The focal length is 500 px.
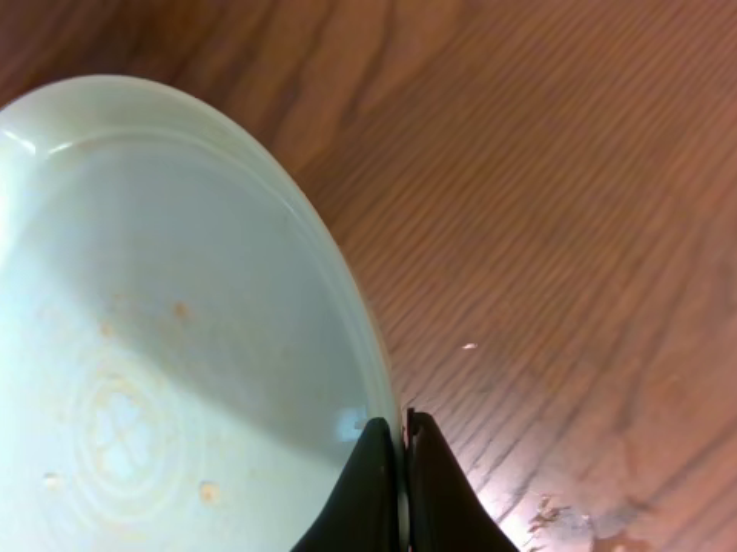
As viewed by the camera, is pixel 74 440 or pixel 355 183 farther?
pixel 355 183

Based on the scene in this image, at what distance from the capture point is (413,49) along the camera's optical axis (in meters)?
0.198

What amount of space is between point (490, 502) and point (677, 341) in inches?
4.38

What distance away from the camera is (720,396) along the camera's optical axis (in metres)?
0.224

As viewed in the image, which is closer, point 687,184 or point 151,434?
point 151,434

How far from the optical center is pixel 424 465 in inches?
2.83

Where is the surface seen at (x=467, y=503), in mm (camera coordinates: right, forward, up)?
(12, 62, -29)

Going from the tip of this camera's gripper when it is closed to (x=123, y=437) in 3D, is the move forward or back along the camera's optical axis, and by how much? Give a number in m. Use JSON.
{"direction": "forward", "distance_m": 0.047}

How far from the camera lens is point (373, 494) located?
6.6 centimetres

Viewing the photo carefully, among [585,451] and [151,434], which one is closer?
[151,434]

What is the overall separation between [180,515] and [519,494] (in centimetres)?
14.0

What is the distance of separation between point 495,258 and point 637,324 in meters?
0.074

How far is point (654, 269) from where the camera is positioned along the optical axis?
0.710 feet

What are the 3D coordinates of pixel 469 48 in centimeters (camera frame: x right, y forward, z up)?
(4.1, 20.1, 9.3)

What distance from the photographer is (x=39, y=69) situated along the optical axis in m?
0.178

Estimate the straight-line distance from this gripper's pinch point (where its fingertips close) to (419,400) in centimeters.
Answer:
11.1

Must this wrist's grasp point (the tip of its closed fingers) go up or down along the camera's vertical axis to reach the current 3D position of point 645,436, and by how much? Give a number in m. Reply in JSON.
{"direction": "down", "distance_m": 0.038}

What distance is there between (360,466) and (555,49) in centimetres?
19.9

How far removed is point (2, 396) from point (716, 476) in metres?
0.288

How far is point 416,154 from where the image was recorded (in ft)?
0.655

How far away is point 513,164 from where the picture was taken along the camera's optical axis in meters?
0.205

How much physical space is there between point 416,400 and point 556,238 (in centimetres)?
9.1

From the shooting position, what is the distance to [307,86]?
0.193m

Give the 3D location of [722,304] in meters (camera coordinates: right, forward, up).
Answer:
(0.164, 0.222, -0.013)

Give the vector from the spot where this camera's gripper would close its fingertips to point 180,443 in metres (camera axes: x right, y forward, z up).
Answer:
(-0.054, 0.040, -0.011)
